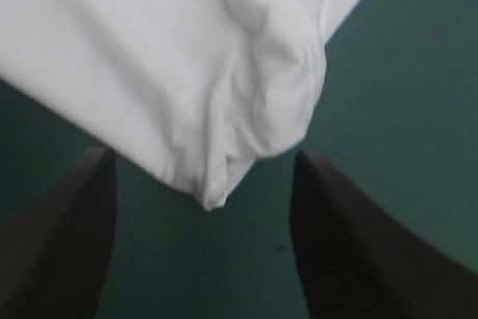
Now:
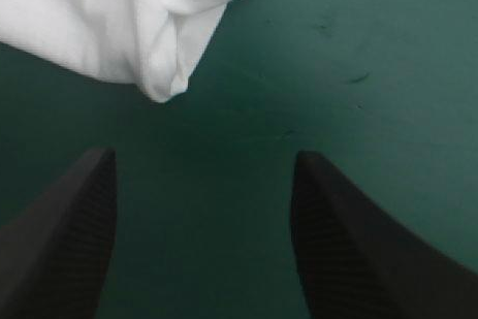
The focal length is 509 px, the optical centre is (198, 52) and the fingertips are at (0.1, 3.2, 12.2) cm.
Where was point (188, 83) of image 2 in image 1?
[225, 202]
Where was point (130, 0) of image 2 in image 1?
[205, 144]
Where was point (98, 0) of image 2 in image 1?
[183, 138]
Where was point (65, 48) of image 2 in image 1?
[153, 162]
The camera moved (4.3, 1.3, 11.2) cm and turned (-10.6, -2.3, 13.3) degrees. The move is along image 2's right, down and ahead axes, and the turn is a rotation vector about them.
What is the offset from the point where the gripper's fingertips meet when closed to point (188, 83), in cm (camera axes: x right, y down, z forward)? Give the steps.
Match in image 1: (225, 202)
Lens distortion: small
Without the rotation = (225, 202) rotated by (10.6, 2.3, -13.3) degrees = (266, 93)
Disparity in x = 266 - 188 = 78 px
Pixels from centre = 266 - 198 = 68 px
Depth = (focal length * move right - pixels from centre * move ahead) / disparity = (509 * 4.3 - 68 * 11.2) / 78 = (2188.7 - 761.6) / 78 = 1427.1 / 78 = 18.3 cm
Right of the camera = (x - centre x) * depth / focal length = (188 - 198) * 18.3 / 509 = -0.4 cm
Down from the camera = (y - centre y) * depth / focal length = (83 - 52) * 18.3 / 509 = 1.1 cm
Offset = (right, down, depth) - fingertips = (-0.4, 1.1, 18.3) - (0.1, 3.2, 12.2) = (-0.5, -2.1, 6.1) cm
Would closing now pinch that exact spot? no
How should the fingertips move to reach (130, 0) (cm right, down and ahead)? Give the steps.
Match in image 1: (205, 144)
Lens distortion: small
Without the rotation = (205, 144) rotated by (10.6, 2.3, -13.3) degrees = (235, 43)
Disparity in x = 235 - 130 = 105 px
Pixels from centre = 235 - 198 = 37 px
Depth = (focal length * move right - pixels from centre * move ahead) / disparity = (509 * 4.3 - 37 * 11.2) / 105 = (2188.7 - 414.4) / 105 = 1774.3 / 105 = 16.9 cm
Right of the camera = (x - centre x) * depth / focal length = (130 - 198) * 16.9 / 509 = -2.3 cm
Down from the camera = (y - centre y) * depth / focal length = (0 - 52) * 16.9 / 509 = -1.7 cm
Offset = (right, down, depth) - fingertips = (-2.3, -1.7, 16.9) - (0.1, 3.2, 12.2) = (-2.4, -4.9, 4.7) cm
Would closing now pinch that exact spot? no
